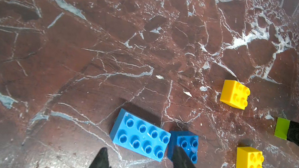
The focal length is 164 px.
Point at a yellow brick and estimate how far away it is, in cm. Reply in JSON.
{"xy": [234, 94], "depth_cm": 23.6}
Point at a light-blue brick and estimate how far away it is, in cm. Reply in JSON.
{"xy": [140, 135], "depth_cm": 18.0}
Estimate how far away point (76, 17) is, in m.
0.179
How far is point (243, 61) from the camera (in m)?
0.273
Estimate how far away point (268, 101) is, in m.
0.293
